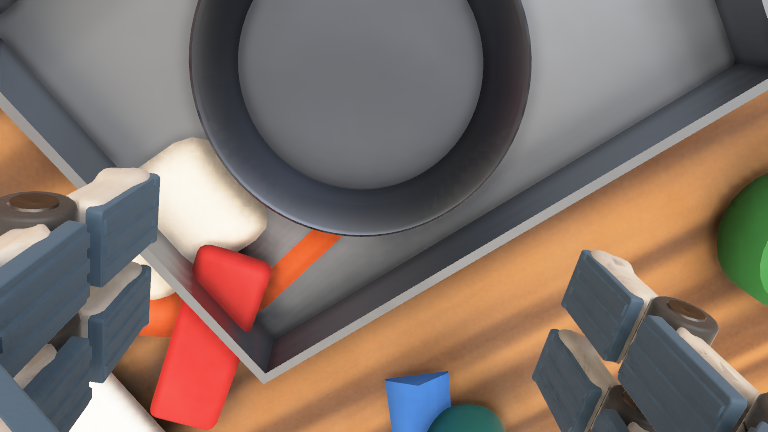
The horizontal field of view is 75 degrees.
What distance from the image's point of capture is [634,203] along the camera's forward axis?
285 mm

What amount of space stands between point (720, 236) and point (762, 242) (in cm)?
2.5

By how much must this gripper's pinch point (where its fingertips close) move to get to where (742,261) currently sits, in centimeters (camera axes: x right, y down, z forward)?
(19.7, 0.4, 12.0)

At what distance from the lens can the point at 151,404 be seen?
0.296m

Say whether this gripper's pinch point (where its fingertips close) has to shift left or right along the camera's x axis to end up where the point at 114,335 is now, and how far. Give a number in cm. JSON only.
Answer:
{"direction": "left", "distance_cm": 6.1}

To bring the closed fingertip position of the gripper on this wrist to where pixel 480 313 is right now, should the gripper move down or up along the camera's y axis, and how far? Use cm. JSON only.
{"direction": "down", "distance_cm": 3.9}

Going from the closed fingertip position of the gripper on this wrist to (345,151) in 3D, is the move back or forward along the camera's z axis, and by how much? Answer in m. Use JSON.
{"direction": "forward", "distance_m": 0.106}

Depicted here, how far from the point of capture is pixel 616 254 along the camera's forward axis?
0.972 feet

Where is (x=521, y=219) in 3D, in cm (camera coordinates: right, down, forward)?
(6.8, 0.2, 25.0)

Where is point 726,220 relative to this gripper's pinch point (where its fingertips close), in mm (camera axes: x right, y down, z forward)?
(195, -18, 130)

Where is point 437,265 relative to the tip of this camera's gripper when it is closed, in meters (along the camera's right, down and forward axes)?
(0.033, 0.005, 0.112)

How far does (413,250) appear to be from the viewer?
11.13 inches

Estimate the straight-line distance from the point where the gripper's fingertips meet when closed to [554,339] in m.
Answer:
0.061

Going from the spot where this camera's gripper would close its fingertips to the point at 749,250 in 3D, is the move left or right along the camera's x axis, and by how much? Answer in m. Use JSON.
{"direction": "right", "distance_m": 0.198}

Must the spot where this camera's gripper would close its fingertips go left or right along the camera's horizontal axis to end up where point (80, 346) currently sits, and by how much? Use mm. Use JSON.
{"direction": "left", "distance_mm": 59}

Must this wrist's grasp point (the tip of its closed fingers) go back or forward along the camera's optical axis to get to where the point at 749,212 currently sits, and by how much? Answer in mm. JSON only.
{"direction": "forward", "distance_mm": 118}

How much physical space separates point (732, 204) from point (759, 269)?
38 millimetres

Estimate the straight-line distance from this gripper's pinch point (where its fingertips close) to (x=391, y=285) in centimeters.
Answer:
12.5

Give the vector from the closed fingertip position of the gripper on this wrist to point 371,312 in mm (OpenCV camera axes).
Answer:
(-1, 30, 113)

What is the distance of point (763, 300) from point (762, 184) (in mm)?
64
